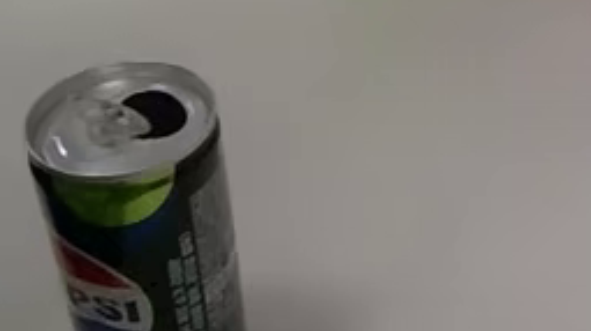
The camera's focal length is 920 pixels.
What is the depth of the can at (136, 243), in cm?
25.5
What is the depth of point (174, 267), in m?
0.25
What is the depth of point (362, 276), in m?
0.33
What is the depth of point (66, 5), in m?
0.50
